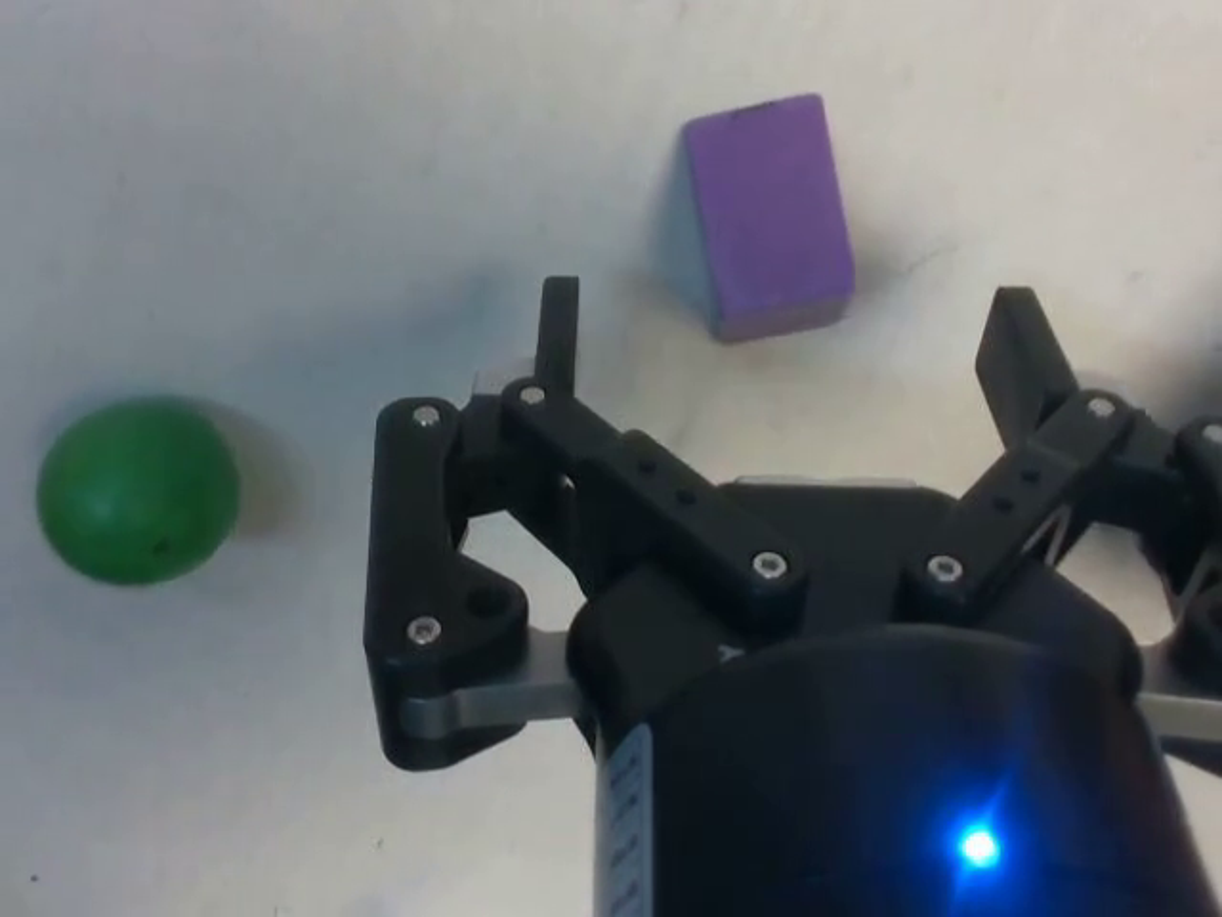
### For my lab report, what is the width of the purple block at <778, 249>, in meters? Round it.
0.03 m

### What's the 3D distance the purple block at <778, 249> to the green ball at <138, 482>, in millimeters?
149 mm

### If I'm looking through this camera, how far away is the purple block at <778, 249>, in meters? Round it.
0.24 m

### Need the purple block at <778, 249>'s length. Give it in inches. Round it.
2 in

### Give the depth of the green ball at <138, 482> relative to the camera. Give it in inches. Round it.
10 in

